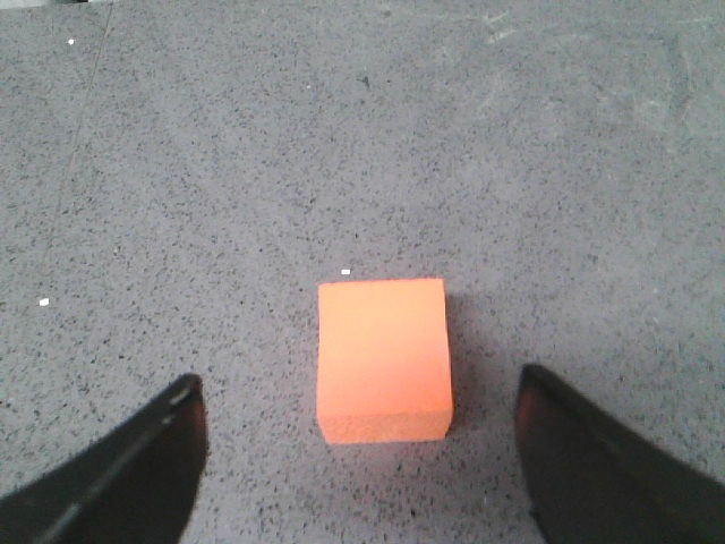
Input: What's the camera's distance to the spot at pixel 648,101? No need to be exact.
Output: Maybe 40 cm.
Input: Find the depth of the spot at pixel 67,67. No need to be exact.
Output: About 44 cm.
Input: What's the depth of the spot at pixel 699,323 in this frame? No need to be exact.
Output: Its depth is about 31 cm.
Input: How far does the spot at pixel 67,67 sit from the spot at pixel 597,236? No need to be exact.
Output: Roughly 41 cm in a straight line.
Input: Say the depth of the spot at pixel 718,349. No need to be exact.
Output: That's 31 cm.
Input: Estimate depth: the spot at pixel 625,115. No need to be exact.
Output: That's 39 cm.
